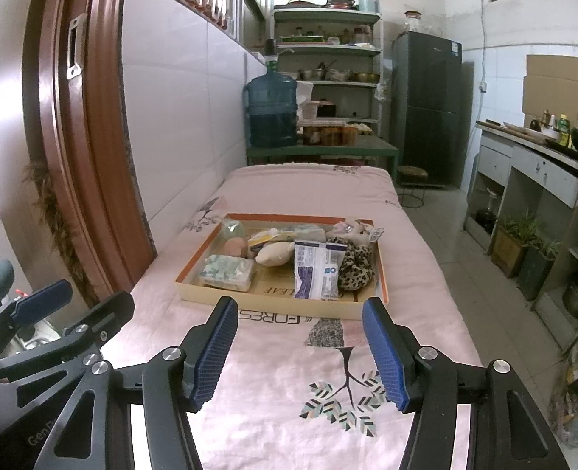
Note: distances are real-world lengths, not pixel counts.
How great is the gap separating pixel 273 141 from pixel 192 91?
771mm

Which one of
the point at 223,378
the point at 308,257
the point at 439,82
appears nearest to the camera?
the point at 223,378

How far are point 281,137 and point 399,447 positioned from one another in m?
1.376

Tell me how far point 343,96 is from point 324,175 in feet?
6.194

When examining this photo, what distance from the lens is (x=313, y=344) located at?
29.5cm

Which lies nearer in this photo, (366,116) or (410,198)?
(410,198)

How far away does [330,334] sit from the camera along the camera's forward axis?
307 millimetres

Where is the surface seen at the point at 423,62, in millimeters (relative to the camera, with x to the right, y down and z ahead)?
(1130, -1487, 1664)

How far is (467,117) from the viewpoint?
1885mm

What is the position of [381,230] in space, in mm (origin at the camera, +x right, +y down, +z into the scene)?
(149, -7, 405)

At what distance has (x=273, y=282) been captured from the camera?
39.3cm

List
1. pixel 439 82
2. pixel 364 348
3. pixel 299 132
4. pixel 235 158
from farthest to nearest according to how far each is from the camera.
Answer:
pixel 439 82
pixel 299 132
pixel 235 158
pixel 364 348

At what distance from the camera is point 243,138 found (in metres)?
1.236

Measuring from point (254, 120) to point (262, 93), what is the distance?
0.157m

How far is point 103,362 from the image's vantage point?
6.6 centimetres

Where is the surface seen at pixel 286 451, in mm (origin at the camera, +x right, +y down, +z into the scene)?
(-6, 200, 180)

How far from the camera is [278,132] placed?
1.321 m

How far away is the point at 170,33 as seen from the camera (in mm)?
417

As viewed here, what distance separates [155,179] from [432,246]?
1.479 m

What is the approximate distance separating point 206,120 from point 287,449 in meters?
0.813

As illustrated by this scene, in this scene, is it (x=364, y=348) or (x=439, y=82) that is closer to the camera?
(x=364, y=348)

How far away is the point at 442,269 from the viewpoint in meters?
1.209
